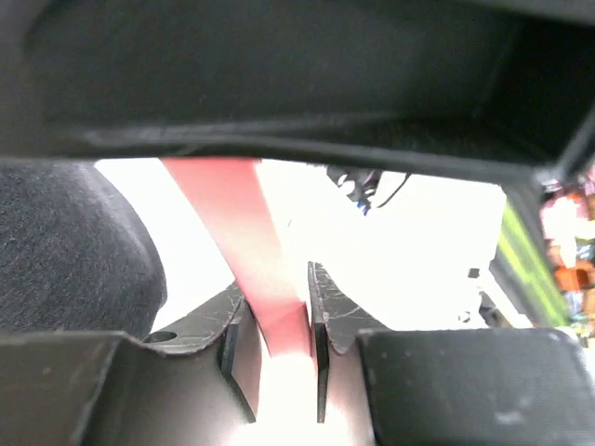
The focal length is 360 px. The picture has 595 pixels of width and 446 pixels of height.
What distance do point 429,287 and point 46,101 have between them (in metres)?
0.76

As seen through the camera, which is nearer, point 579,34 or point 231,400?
point 579,34

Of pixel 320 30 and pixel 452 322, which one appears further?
pixel 452 322

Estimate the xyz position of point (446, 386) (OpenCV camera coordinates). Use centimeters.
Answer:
(1.2, 1.3, 3.0)

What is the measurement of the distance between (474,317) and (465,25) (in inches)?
34.56

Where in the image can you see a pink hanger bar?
(236,223)

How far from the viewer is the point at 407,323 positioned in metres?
0.67

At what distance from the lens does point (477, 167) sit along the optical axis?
0.181ft

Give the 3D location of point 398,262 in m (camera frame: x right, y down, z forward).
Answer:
(0.176, 0.061, 0.652)

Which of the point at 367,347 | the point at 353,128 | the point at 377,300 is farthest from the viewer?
the point at 377,300

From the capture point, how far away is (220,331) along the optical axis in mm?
77

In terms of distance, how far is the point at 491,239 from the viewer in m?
0.97

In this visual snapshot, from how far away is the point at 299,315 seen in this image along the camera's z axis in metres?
0.11

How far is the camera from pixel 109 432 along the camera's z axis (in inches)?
1.36

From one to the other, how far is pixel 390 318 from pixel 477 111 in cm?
60.7

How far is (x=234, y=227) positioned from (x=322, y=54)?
0.139 feet

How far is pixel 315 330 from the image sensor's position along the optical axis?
0.08 metres

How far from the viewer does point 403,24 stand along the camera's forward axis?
48mm
